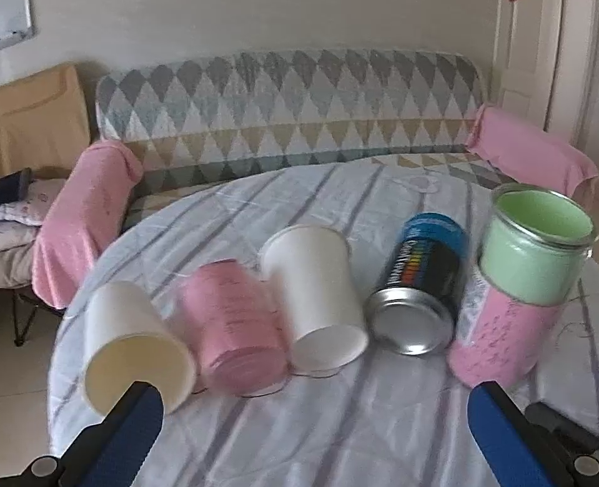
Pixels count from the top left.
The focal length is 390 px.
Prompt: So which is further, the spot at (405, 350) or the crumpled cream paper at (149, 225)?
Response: I can't answer that: there isn't a crumpled cream paper in the photo.

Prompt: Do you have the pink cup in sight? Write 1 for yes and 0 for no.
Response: 1

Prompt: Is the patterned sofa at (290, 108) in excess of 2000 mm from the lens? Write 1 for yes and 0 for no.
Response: 0

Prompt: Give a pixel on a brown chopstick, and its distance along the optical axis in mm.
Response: I can't answer that: there isn't a brown chopstick in the photo.

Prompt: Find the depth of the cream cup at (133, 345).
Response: 202 mm

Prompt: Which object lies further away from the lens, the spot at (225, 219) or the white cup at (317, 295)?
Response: the spot at (225, 219)

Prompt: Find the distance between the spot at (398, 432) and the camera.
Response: 212 mm

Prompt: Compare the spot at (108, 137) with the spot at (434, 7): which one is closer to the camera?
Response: the spot at (108, 137)

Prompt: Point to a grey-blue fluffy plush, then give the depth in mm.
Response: No grey-blue fluffy plush in view, so I can't say.

